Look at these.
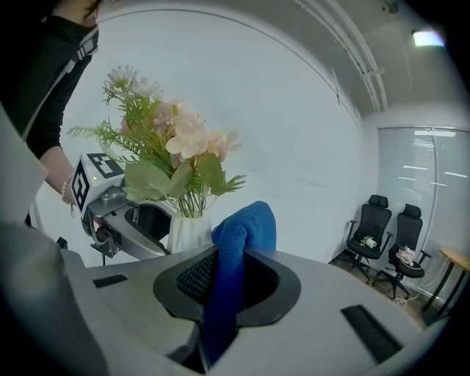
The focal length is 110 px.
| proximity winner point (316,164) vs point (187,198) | Point (187,198). |
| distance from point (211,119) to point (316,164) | 72.1 cm. |
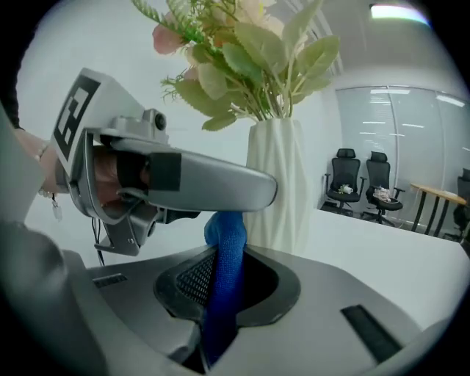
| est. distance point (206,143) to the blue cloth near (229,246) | 38.3 cm. |
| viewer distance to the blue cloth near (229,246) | 8.1 cm. |
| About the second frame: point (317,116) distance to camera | 111.9 cm. |
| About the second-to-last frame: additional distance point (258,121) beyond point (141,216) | 33.0 cm. |
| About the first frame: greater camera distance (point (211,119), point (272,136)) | Point (272,136). |
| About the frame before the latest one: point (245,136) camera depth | 46.1 cm. |
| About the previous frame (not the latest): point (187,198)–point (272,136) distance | 53.6 cm. |
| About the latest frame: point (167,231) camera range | 31.6 cm. |
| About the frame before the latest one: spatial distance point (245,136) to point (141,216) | 46.2 cm. |
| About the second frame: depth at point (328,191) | 148.4 cm. |
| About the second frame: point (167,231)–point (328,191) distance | 210.3 cm. |
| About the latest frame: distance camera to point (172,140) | 31.3 cm. |
